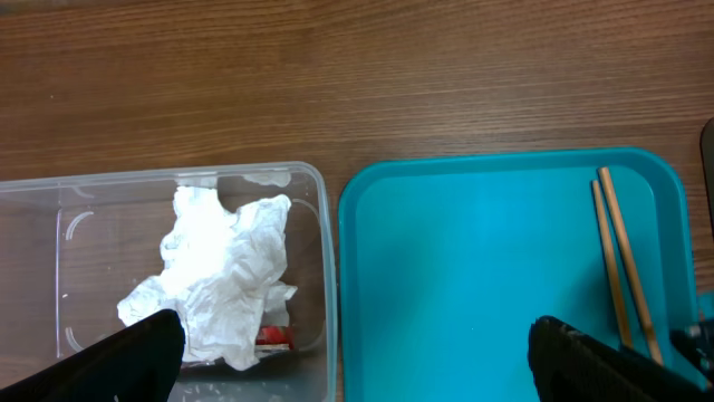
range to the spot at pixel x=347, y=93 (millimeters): 366
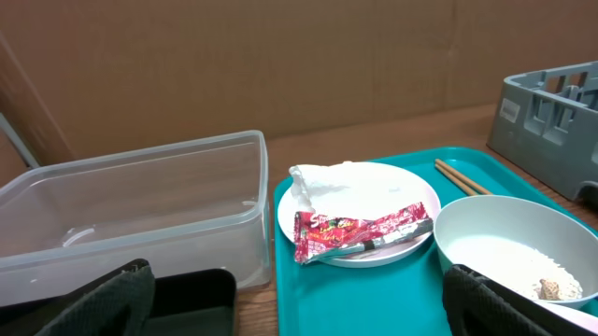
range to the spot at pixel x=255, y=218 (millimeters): 246
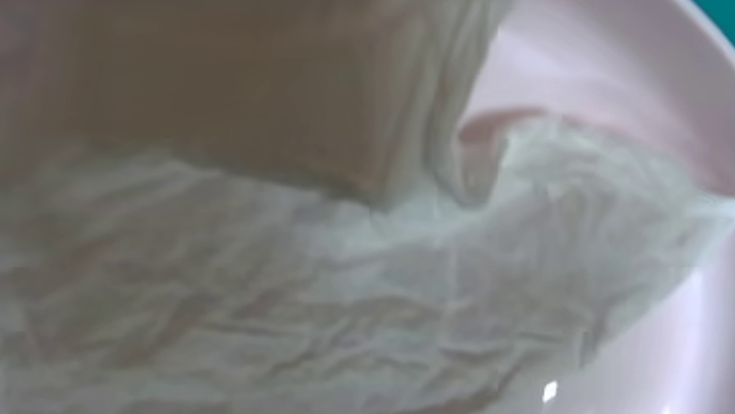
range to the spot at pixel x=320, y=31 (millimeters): 109
